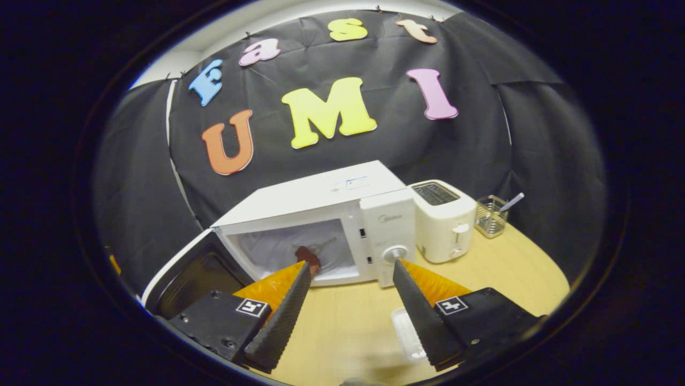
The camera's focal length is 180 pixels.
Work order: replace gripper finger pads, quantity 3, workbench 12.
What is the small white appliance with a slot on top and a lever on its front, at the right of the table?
It is a toaster.
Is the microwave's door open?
Yes
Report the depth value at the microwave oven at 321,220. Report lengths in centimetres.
Approximately 27.4 centimeters
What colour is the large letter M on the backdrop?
Yellow
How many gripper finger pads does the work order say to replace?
The work order says to replace 3 gripper finger pads.
